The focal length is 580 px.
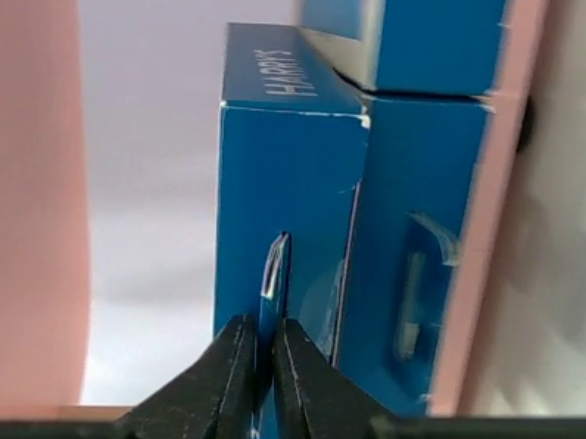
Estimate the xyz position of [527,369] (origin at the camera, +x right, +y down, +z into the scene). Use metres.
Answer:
(0.075, 0.048, 0.185)

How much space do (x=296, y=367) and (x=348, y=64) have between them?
102 millimetres

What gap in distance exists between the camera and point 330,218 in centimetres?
13.9

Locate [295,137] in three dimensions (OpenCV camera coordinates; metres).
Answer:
(0.000, -0.018, 0.133)

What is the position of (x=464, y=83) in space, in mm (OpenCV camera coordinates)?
(44, -35, 151)

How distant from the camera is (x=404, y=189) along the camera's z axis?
16.0cm

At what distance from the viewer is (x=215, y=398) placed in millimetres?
88

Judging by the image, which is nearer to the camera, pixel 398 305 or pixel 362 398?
pixel 362 398

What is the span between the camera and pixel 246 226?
139mm

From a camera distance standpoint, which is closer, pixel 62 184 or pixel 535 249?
pixel 535 249

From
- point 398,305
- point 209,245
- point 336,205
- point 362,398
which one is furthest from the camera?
point 209,245

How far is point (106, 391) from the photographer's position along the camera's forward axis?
54.8 centimetres

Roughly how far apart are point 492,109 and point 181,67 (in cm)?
33.2

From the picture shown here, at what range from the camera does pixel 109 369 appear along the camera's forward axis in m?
0.539

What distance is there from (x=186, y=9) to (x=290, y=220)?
34.1 centimetres

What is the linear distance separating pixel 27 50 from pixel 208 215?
27.3 cm

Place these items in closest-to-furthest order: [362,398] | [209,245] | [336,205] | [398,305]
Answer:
[362,398] → [336,205] → [398,305] → [209,245]

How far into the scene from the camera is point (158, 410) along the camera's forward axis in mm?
83

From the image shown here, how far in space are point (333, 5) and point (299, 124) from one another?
0.088 m

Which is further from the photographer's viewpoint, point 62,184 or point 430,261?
point 62,184

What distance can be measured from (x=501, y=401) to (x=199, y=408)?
0.490 feet

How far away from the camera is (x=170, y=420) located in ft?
0.256

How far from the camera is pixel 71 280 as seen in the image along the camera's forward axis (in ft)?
1.009
